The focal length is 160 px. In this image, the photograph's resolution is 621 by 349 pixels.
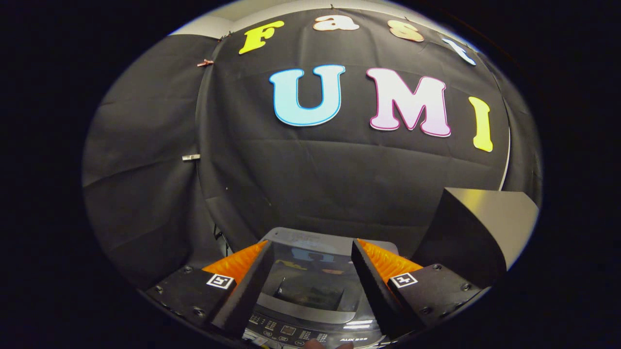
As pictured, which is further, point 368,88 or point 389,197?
point 389,197

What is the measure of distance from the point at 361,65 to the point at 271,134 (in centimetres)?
51.4

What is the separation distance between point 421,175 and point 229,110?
951 mm

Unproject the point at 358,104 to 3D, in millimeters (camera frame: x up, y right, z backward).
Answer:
(332, 162, -519)

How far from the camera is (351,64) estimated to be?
1.509 feet

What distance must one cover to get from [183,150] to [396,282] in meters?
0.990

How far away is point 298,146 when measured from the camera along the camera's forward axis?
62.6 cm

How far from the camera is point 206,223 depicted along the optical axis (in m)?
0.828

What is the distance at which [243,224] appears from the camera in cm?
89.2

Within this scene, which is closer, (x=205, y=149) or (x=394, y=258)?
(x=394, y=258)

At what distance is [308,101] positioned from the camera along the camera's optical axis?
55.7cm

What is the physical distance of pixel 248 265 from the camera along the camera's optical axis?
94mm

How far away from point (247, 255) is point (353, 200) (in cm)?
57.4

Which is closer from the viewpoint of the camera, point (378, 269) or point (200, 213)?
point (378, 269)

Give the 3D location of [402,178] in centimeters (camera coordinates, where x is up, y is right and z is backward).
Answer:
(1.4, 34.6, -56.0)

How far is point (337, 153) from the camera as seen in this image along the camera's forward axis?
599mm

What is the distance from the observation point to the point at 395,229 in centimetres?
63.2
